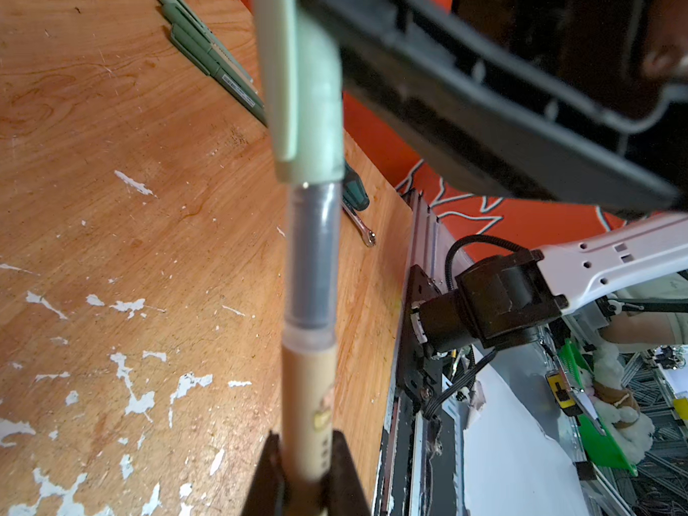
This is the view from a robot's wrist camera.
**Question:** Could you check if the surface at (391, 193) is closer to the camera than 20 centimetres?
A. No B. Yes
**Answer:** A

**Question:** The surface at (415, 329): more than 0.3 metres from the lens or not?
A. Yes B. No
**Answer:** A

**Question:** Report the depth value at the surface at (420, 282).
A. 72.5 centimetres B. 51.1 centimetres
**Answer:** B

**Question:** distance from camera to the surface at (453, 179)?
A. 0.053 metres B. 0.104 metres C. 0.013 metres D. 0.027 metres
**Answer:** B

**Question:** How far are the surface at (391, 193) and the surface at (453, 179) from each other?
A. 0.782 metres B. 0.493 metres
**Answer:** B

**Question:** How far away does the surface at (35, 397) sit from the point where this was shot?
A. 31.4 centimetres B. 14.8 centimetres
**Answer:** B

